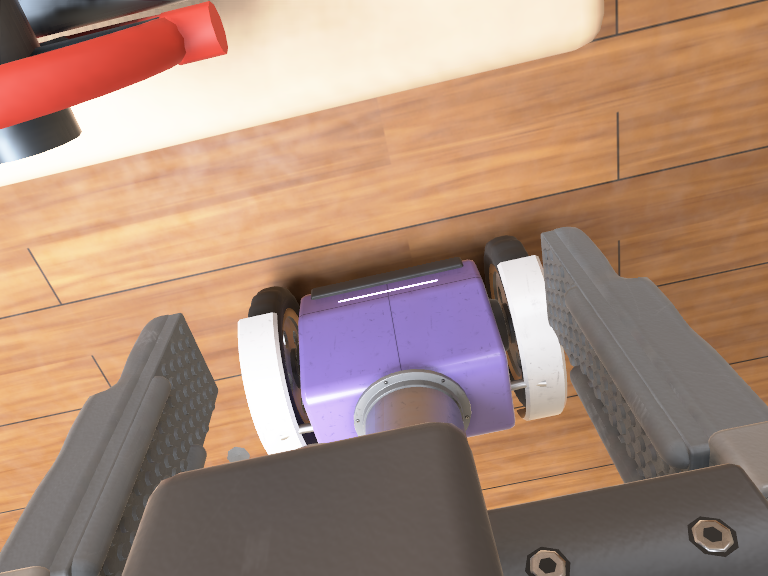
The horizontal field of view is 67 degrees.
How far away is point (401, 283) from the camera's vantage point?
1080 mm

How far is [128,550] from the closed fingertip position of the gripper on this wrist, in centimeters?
7.9

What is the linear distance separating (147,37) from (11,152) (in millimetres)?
72

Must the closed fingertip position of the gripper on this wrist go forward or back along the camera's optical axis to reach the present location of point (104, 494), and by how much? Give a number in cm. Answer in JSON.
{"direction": "back", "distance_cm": 5.6}

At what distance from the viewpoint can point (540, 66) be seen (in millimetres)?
1063

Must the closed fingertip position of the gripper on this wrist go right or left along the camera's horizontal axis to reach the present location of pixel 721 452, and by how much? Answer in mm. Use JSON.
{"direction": "right", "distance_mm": 51}

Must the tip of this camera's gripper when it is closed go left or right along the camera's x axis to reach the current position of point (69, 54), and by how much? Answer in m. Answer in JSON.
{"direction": "left", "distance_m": 0.087}

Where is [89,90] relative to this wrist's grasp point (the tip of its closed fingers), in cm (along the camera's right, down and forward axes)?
(-8.3, -6.6, 1.4)

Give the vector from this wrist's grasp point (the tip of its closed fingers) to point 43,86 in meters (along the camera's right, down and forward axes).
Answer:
(-0.091, -0.064, 0.004)

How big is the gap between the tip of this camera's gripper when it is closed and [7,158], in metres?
0.154

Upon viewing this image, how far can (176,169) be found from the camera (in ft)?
3.669

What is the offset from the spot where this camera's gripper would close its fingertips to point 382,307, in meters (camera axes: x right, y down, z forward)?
(0.001, 0.027, 0.877)

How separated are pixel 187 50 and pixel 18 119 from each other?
0.065 meters

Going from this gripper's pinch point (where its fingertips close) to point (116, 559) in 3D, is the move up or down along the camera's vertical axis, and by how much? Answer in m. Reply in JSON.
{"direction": "down", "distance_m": 0.040}

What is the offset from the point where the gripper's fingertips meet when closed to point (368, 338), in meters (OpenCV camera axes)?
(-0.023, 0.079, 0.840)

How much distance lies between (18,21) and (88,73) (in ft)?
0.206

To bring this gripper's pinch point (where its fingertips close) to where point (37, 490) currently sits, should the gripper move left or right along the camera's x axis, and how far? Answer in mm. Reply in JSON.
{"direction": "left", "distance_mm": 59}

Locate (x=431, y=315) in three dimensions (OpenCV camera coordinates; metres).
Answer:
(0.082, 0.047, 1.004)

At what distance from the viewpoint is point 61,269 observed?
121.0cm

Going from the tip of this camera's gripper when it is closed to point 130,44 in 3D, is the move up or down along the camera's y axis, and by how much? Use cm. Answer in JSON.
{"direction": "up", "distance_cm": 8.3}
